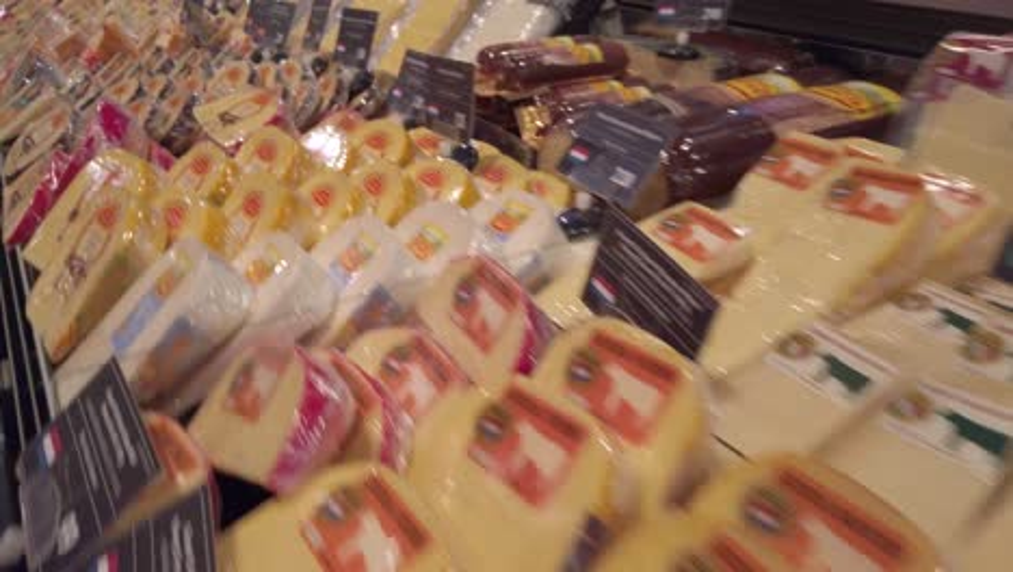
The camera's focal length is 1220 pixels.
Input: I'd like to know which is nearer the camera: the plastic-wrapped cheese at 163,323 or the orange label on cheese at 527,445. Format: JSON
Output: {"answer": "orange label on cheese"}
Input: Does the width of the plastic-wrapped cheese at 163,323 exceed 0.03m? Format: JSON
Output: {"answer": true}
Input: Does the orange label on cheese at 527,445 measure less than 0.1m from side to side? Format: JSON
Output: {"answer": true}
